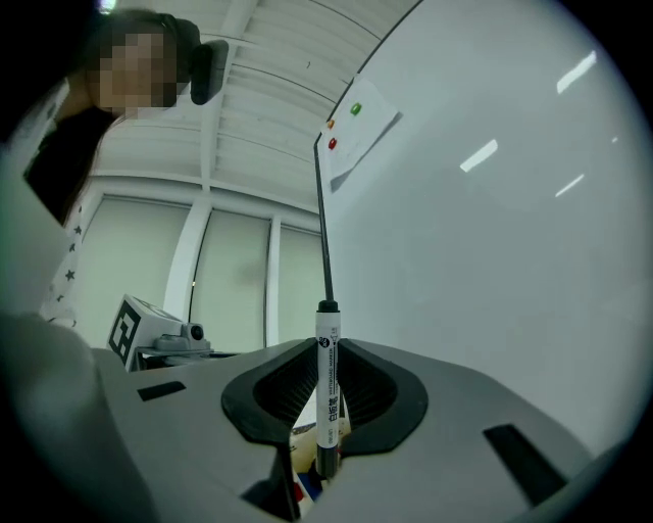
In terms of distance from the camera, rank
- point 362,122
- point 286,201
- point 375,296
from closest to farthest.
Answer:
point 375,296 < point 362,122 < point 286,201

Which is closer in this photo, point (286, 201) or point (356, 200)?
point (356, 200)

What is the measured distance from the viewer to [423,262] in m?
0.137

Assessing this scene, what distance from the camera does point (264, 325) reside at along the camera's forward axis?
63.64 inches

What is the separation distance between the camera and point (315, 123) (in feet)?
4.173

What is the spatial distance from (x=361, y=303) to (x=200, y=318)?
185.6cm

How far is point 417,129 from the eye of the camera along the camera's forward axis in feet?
0.457

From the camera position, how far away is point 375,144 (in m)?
0.206

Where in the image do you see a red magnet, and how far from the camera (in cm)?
(332, 143), 34.1 cm

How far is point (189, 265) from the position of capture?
1.284 meters

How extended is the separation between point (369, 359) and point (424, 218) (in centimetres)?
13.9

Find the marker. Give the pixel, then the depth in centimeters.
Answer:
(327, 388), 10.0 centimeters

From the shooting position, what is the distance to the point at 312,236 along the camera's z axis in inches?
91.06

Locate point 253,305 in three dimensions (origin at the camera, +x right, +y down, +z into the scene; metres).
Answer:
(-0.847, 0.510, 1.624)

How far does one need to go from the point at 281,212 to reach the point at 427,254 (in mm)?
2083

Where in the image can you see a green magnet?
[355, 108]

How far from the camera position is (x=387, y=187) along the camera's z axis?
0.186m

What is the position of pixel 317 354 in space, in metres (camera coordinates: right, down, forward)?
(-0.007, 0.068, 0.102)

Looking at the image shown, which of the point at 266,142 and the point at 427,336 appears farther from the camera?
the point at 266,142

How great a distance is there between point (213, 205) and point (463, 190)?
227.4cm
